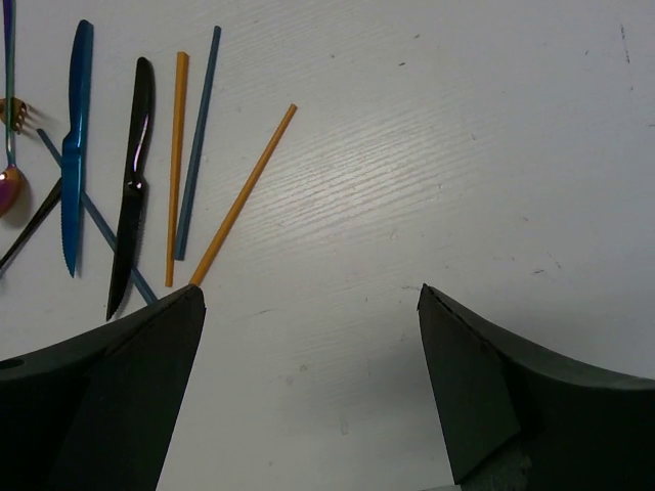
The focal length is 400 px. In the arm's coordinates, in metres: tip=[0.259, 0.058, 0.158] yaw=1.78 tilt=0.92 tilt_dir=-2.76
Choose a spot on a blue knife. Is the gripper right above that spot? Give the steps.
Blue knife: pixel (74, 148)
Spot straight below the gripper: (364, 278)
Gap right in the picture: about -0.246 m
Gap up in the picture: about 0.105 m
Picture right, in the arm's axes = (cos(yaw), sin(yaw)) = (cos(1.78), sin(1.78)) = (-0.208, 0.978)
Picture up, in the arm's axes = (-sin(yaw), cos(yaw)) = (-0.978, -0.208)
Move = gap right * picture right + gap up * picture up = -0.246 * (-0.208, 0.978) + 0.105 * (-0.978, -0.208) = (-0.052, -0.262) m
Target = tip + move = (0.259, 0.058) + (-0.052, -0.262) = (0.207, -0.204) m
Distance to move = sqrt((-0.052)^2 + (-0.262)^2) = 0.267 m
Lined up (within 0.02 m)? 0.267 >= 0.02, so no
